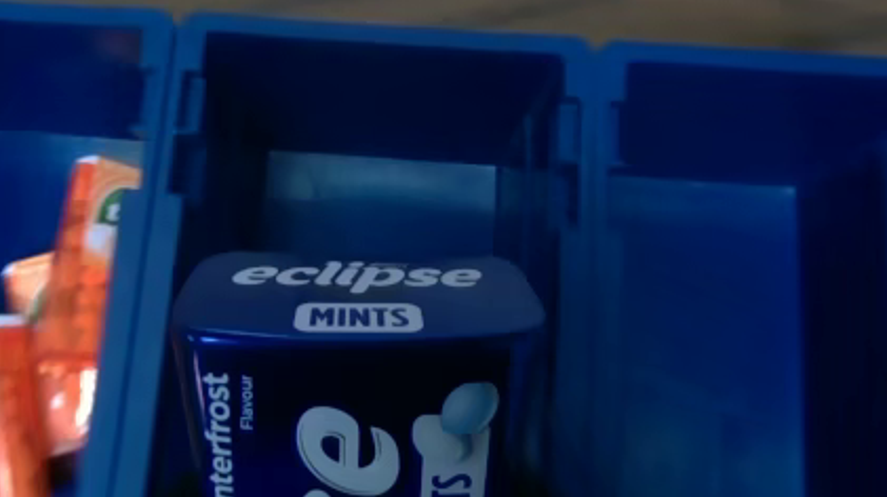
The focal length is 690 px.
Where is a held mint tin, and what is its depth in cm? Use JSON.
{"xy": [357, 430], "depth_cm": 6.4}
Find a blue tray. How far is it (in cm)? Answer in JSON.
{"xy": [713, 346], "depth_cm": 22.7}
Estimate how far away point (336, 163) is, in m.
0.238
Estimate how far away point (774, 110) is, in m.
0.184
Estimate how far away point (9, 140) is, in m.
0.240
